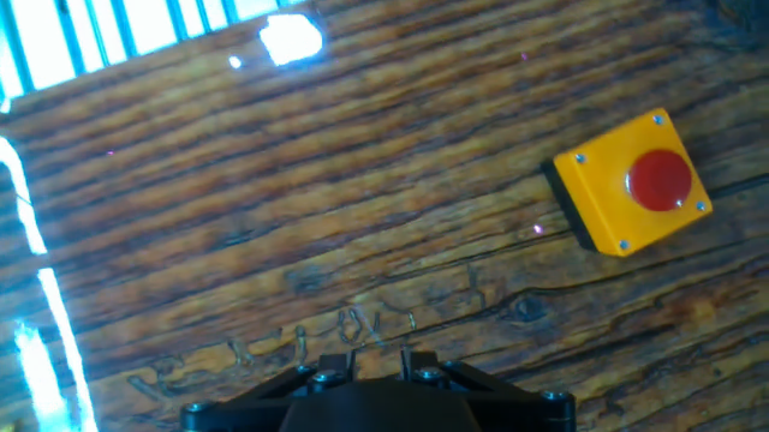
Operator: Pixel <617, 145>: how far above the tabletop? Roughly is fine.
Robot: 0.06 metres
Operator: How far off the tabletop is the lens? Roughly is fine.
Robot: 0.41 metres
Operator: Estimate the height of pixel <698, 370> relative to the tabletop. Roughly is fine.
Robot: 0.00 metres
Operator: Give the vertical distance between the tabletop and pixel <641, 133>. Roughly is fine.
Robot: 0.06 metres
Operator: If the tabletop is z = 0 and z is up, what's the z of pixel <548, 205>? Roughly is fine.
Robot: 0.00 metres
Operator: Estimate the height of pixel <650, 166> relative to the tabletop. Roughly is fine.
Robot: 0.08 metres
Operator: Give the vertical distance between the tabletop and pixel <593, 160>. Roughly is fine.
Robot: 0.06 metres
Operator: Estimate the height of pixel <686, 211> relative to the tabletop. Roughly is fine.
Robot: 0.07 metres
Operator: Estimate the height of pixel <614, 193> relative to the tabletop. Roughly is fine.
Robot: 0.06 metres
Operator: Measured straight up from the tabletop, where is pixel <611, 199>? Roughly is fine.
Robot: 0.06 metres
